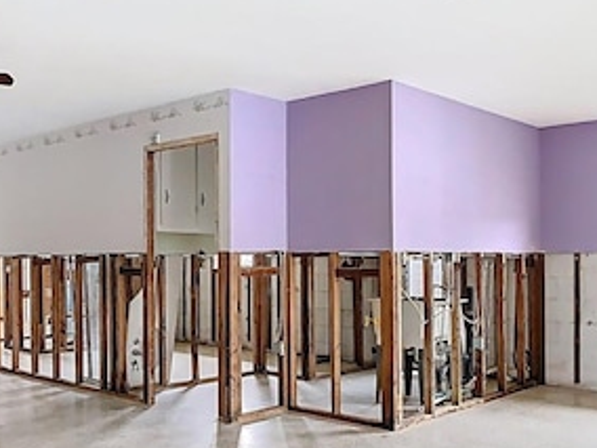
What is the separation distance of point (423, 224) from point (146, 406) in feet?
9.02

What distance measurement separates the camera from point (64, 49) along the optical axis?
179 inches

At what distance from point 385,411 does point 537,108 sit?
9.83ft

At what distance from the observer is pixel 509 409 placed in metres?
6.20

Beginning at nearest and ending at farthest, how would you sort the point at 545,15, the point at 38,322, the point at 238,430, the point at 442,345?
1. the point at 545,15
2. the point at 238,430
3. the point at 442,345
4. the point at 38,322

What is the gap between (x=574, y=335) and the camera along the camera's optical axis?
7.28 meters

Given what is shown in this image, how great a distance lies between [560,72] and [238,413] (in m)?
3.41

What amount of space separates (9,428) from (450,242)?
371 cm

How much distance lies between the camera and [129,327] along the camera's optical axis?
6719 mm

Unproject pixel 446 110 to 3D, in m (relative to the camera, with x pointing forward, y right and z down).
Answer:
(6.11, 1.18, -0.90)

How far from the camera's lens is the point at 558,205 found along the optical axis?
7.43 meters

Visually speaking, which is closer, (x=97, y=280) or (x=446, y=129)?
(x=446, y=129)

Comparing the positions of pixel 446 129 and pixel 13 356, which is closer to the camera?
pixel 446 129

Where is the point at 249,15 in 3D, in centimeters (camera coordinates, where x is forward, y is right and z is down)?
(399, -27, -109)

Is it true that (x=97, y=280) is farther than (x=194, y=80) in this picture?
Yes

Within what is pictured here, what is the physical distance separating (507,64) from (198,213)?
3.15 metres

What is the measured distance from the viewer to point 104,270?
22.4ft

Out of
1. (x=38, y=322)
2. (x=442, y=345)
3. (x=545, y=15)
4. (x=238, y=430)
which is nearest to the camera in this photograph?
(x=545, y=15)

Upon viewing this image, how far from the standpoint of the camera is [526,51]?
4795 mm

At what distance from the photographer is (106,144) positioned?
6817mm

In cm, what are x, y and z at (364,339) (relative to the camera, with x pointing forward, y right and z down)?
(868, 76, 137)

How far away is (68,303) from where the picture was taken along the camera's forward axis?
325 inches

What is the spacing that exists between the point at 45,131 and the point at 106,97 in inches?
69.4
